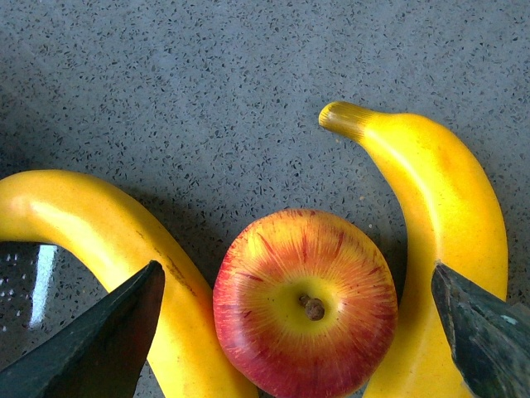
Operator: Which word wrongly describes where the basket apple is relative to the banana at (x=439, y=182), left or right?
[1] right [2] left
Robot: 1
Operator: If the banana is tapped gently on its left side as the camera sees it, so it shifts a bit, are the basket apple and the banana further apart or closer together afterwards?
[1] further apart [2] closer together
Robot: 1
